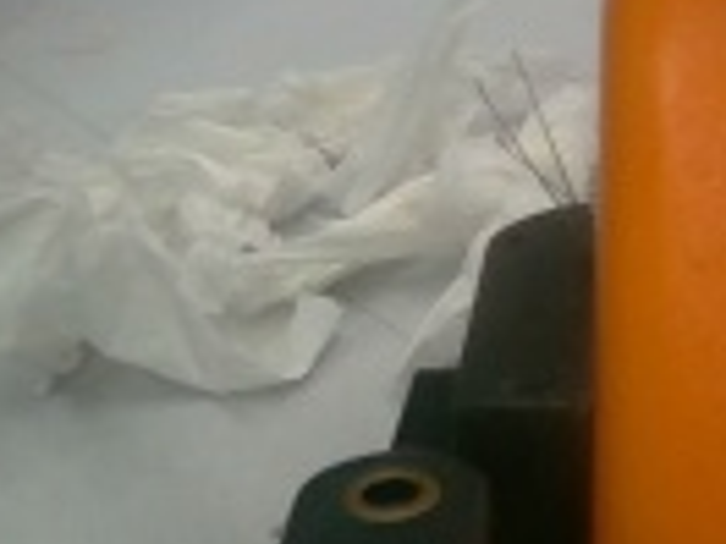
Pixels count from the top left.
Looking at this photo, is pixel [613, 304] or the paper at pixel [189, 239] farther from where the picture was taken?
The paper at pixel [189, 239]

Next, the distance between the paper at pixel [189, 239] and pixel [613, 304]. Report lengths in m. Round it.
About 0.19m

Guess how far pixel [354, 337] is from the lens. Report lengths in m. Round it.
About 0.26m

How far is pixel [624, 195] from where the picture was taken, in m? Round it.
About 0.08m

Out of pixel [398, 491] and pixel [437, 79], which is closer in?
Pixel [398, 491]

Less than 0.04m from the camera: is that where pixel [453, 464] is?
No

